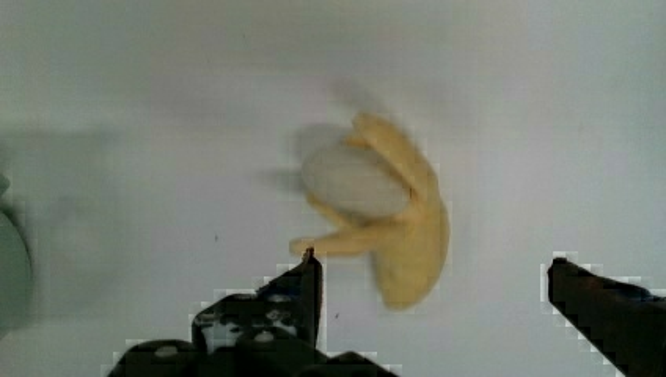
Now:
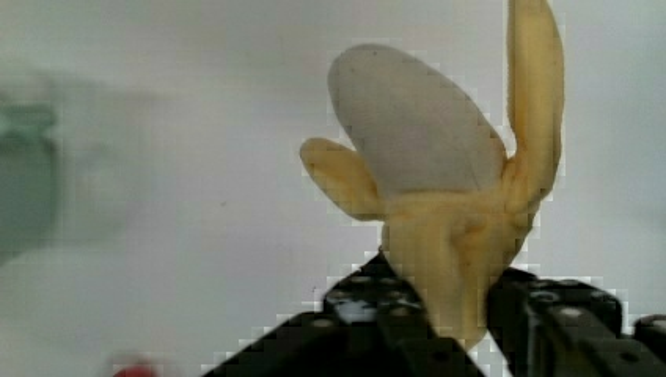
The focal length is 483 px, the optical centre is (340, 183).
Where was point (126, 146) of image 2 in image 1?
[95, 194]
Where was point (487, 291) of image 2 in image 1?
moved
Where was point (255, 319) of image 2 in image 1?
out of view
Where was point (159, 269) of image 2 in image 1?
hidden
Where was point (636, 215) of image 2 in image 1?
out of view
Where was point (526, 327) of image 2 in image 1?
on the gripper
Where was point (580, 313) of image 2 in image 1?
on the gripper
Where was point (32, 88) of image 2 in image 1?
out of view
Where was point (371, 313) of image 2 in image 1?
on the gripper
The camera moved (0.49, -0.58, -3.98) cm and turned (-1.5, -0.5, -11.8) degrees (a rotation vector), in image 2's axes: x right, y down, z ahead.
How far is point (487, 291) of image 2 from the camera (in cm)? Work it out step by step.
Match in image 1: it moved, so can't triangulate
Depth ≈ 14.9 cm
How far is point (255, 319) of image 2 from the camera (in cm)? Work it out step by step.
Match in image 1: out of view, so can't triangulate
Depth ≈ 32.9 cm
